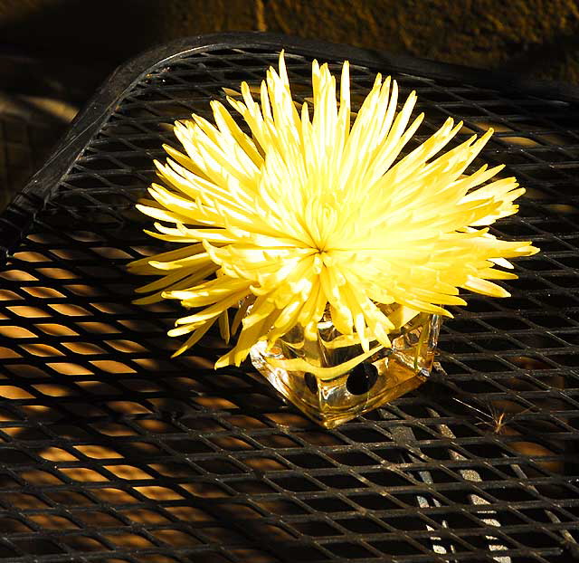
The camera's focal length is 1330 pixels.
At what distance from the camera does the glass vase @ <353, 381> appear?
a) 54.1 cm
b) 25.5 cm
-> a
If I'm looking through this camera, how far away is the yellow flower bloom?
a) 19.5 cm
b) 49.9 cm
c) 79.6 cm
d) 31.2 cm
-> b
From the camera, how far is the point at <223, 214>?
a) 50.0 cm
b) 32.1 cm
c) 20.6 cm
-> a
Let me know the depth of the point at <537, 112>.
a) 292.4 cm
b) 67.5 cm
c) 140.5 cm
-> b
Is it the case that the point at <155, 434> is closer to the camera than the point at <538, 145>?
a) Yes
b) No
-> a
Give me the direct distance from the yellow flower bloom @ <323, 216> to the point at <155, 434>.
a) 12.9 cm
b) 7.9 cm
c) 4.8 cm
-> a
